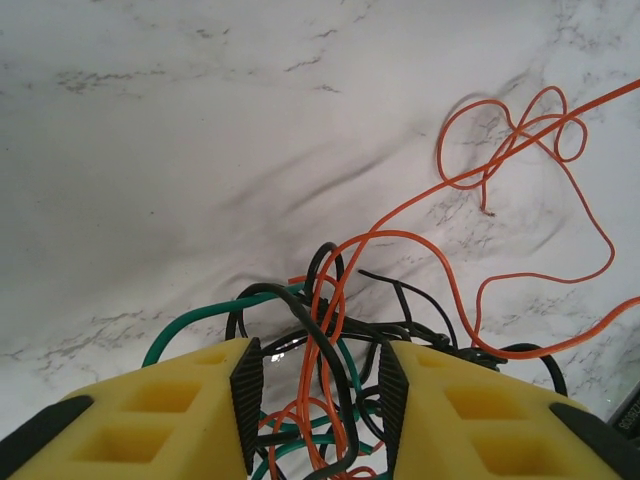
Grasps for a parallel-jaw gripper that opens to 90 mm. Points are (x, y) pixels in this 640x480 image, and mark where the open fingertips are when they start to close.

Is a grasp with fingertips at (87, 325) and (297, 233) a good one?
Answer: No

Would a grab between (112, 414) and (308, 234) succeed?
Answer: Yes

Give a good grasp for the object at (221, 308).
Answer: [[129, 345], [289, 279]]

